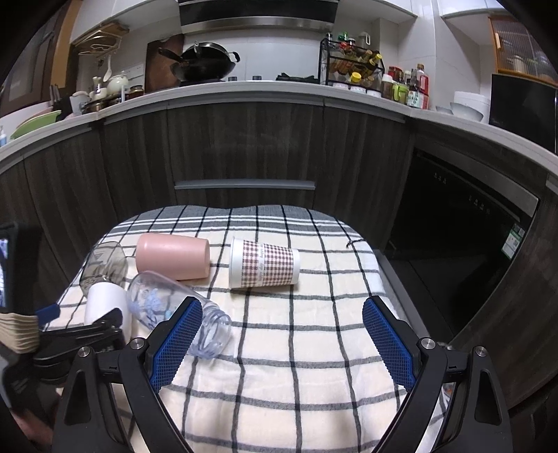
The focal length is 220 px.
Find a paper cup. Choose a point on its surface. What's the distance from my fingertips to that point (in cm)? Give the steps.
Where the fingertips would meet: pixel (284, 298), depth ≈ 12.9 cm
Paper cup: pixel (265, 263), depth ≈ 27.8 cm
Forward = object depth − fingertip depth = 27.8 − 12.9 = 14.9 cm
Right of the fingertips ≈ -2.3 cm
Down from the fingertips ≈ -0.5 cm
Straight-line distance = √(forward² + right² + down²) = √(14.9² + (-2.3)² + (-0.5)²) = 15.1 cm
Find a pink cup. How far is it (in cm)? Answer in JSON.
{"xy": [174, 255], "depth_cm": 27.4}
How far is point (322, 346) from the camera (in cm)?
23.3
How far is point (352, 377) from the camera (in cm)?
19.5
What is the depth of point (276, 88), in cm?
61.5
